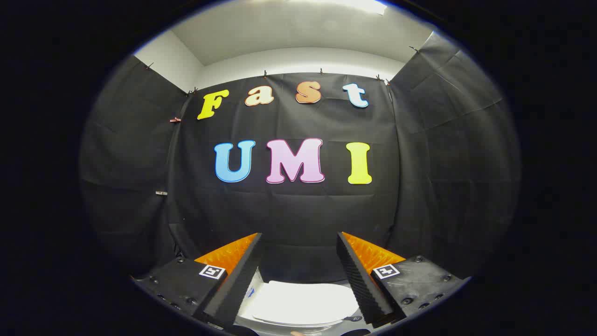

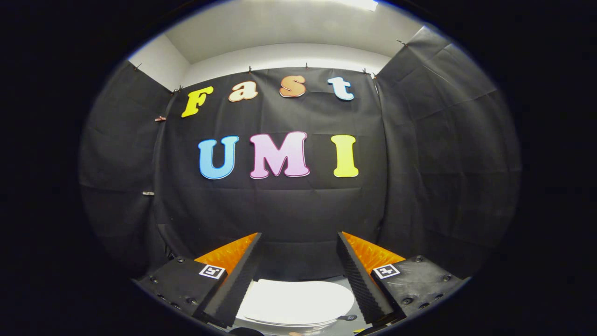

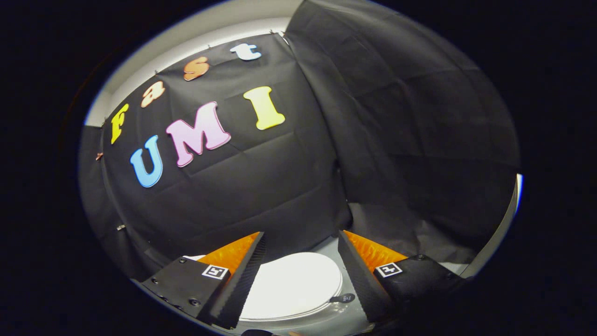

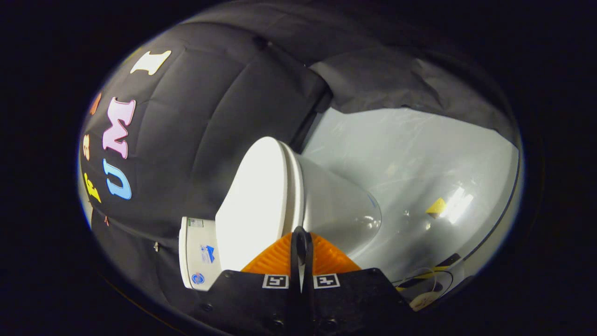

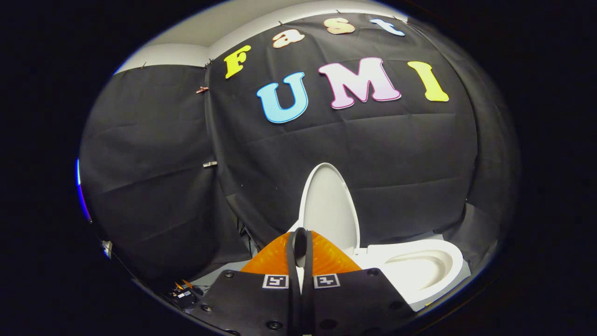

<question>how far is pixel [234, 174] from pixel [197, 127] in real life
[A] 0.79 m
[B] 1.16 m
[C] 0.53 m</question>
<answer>C</answer>
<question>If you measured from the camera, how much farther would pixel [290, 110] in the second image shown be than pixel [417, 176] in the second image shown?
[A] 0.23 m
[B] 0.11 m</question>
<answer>A</answer>
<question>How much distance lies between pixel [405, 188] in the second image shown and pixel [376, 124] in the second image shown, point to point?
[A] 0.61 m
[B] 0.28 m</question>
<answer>A</answer>
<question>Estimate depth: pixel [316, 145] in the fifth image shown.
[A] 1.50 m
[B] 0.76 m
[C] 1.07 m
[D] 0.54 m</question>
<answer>B</answer>
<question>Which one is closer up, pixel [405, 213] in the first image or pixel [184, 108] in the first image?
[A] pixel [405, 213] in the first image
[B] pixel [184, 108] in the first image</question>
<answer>A</answer>
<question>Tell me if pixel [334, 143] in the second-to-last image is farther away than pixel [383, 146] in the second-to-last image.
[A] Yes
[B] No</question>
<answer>A</answer>
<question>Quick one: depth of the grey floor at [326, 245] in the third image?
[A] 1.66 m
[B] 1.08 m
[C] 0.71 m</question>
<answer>B</answer>
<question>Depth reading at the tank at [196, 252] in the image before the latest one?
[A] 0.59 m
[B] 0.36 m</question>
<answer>B</answer>
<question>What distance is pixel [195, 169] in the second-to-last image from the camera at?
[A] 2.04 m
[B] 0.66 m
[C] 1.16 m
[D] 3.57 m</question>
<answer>B</answer>
